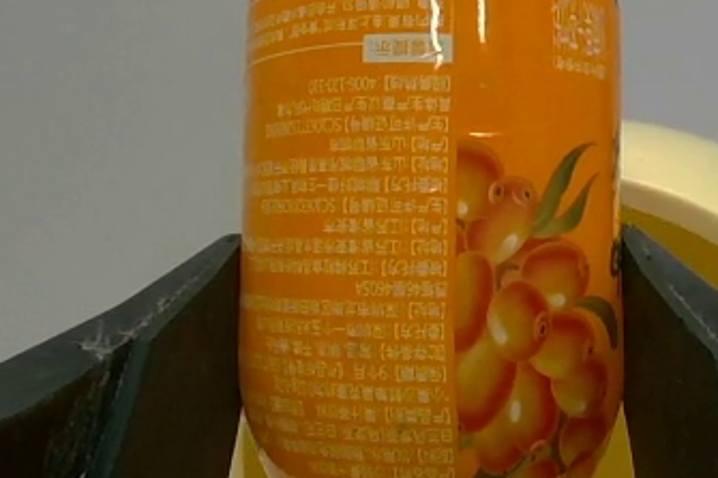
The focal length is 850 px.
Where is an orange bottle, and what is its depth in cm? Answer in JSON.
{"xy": [434, 311], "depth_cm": 11.3}
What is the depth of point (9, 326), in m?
0.43
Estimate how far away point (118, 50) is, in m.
0.40
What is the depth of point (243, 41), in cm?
42.8
